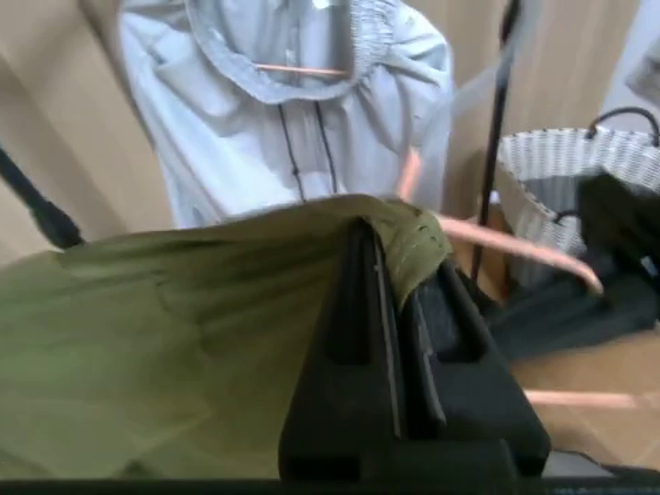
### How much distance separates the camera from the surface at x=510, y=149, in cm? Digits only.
116.0

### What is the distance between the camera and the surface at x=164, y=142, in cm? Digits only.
71.5

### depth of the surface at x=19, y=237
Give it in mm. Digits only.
825

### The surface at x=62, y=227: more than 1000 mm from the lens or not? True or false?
false

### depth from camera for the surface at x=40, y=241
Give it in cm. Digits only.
82.3

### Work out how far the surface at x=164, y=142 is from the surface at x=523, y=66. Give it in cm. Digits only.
91.5

